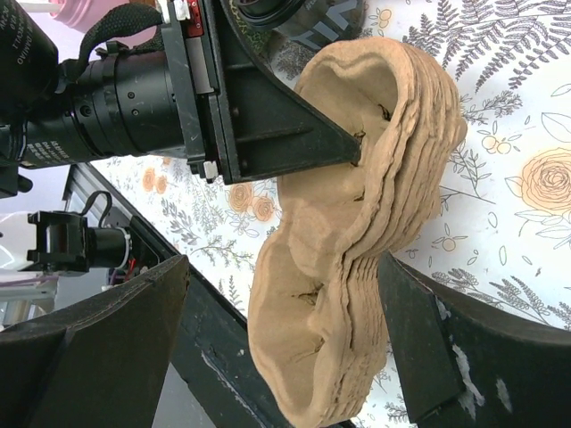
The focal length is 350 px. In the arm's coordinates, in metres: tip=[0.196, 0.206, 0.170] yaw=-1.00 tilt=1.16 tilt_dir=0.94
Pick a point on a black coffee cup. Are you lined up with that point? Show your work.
Black coffee cup: at (312, 22)
Going straight down, the gripper lands at: (332, 264)
Error right in the image ≈ -0.049 m
Error up in the image ≈ 0.193 m
Image right, in the arm's axes = (cos(yaw), sin(yaw)) = (cos(-1.00), sin(-1.00)) = (0.540, -0.841)
Image up, in the arm's axes = (-sin(yaw), cos(yaw)) = (0.841, 0.540)
Move = error right * image right + error up * image up = -0.049 * (0.540, -0.841) + 0.193 * (0.841, 0.540) = (0.136, 0.145) m
Goal = tip + move = (0.196, 0.206) + (0.136, 0.145) = (0.332, 0.351) m
Length of the move = sqrt(0.136^2 + 0.145^2) = 0.199 m
Lined up (within 0.02 m)? 0.199 >= 0.02, so no
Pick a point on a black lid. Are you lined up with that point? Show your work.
Black lid: at (262, 13)
Going straight down, the gripper lands at: (332, 264)
Error right in the image ≈ -0.068 m
Error up in the image ≈ 0.189 m
Image right, in the arm's axes = (cos(yaw), sin(yaw)) = (cos(-1.00), sin(-1.00)) = (0.540, -0.841)
Image up, in the arm's axes = (-sin(yaw), cos(yaw)) = (0.841, 0.540)
Move = error right * image right + error up * image up = -0.068 * (0.540, -0.841) + 0.189 * (0.841, 0.540) = (0.122, 0.159) m
Goal = tip + move = (0.196, 0.206) + (0.122, 0.159) = (0.318, 0.365) m
Length of the move = sqrt(0.122^2 + 0.159^2) = 0.200 m
Lined up (within 0.02 m)? 0.200 >= 0.02, so no
